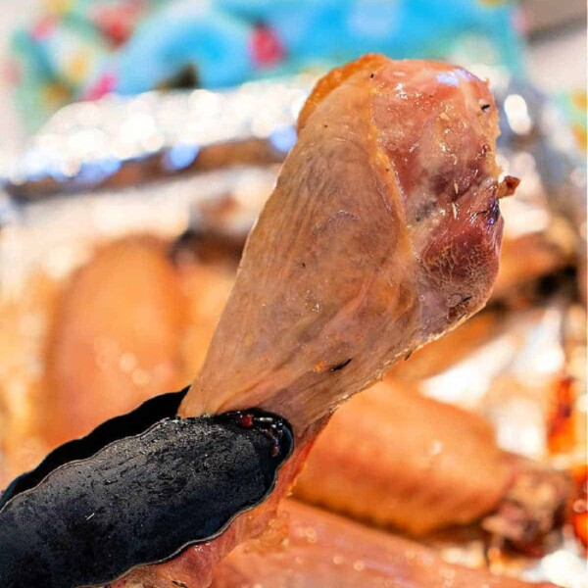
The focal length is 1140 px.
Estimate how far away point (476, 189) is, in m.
0.28
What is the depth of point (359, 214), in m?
0.28
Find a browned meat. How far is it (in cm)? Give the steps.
Pixel: (357, 252)
Edges: (161, 585), (459, 72)
Size in the image = √((459 − 161)² + (585 − 72)²) = 593 px
Physical size ≈ 15.0 cm
Depth = focal length × physical size ÷ size in the image = 1140 × 15.0 ÷ 593 = 28.8 cm
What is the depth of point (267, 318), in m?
0.29
